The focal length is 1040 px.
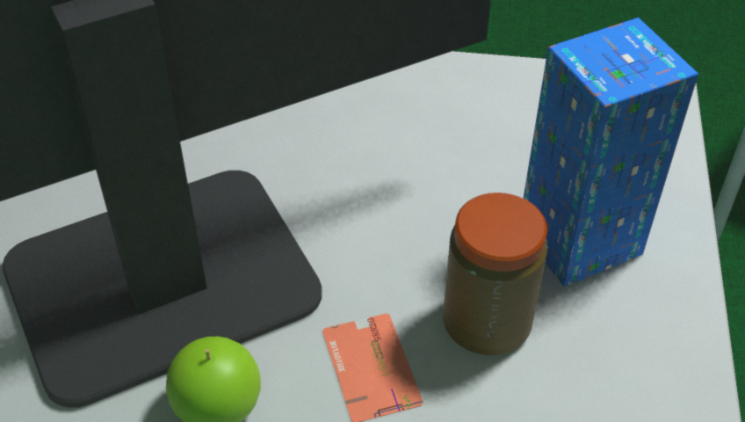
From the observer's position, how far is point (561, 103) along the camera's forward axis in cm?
73.1

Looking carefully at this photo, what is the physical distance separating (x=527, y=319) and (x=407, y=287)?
0.109m

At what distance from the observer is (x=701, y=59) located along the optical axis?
7.731ft

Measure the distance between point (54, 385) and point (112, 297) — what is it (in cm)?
8.5

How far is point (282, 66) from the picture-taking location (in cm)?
72.5

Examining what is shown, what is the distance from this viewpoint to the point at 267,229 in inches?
33.44

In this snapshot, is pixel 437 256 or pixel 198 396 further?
pixel 437 256

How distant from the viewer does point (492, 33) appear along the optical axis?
2.415 m

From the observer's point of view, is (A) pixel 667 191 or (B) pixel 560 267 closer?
(B) pixel 560 267

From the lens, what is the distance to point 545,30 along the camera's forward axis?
2.425 meters

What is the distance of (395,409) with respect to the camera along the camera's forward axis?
29.41 inches

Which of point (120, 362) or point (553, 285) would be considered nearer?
point (120, 362)

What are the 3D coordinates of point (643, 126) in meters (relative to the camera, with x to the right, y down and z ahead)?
(0.187, -0.059, 0.718)

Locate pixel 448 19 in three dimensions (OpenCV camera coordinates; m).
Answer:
(0.056, -0.142, 0.771)

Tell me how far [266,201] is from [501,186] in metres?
0.202

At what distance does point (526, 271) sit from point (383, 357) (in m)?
0.136

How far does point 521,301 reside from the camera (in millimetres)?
730

